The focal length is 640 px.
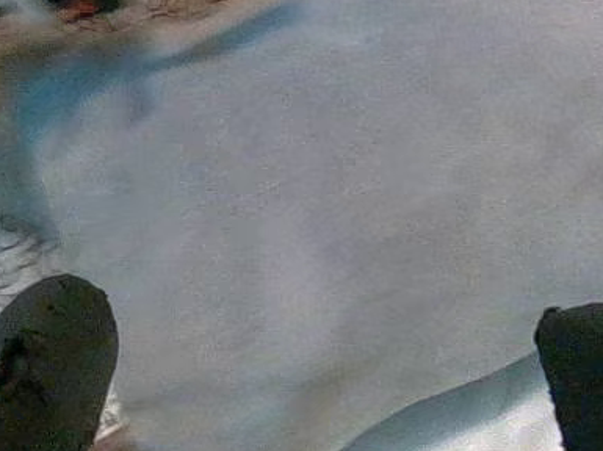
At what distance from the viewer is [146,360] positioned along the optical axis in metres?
0.265

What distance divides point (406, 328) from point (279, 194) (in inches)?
3.26

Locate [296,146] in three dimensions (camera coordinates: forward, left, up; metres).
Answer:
(0.275, 0.002, 0.033)

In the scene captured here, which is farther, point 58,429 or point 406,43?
point 406,43

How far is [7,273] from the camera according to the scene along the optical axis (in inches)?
12.14

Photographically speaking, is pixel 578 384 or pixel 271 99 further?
pixel 271 99

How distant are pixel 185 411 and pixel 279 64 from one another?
0.159 meters

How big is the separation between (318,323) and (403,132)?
3.59 inches

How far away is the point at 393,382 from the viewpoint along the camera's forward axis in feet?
0.940

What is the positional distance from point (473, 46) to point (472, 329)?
132 millimetres

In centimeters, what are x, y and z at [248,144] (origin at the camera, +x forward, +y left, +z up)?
(27.6, 2.3, 3.4)

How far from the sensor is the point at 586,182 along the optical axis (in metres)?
0.300

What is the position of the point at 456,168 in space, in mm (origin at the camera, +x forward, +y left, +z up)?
(283, -68, 25)

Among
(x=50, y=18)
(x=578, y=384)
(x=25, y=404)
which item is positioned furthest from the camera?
(x=50, y=18)

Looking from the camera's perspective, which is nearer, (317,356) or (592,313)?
(592,313)

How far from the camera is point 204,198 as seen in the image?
0.890ft

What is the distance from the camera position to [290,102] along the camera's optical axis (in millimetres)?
282

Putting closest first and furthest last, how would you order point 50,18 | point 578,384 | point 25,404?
point 25,404, point 578,384, point 50,18

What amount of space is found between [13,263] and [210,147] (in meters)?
0.122

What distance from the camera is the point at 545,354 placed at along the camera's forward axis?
4.06 inches

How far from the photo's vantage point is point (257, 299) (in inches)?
10.34

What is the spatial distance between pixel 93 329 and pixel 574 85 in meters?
0.276

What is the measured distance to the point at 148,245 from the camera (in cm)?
27.0
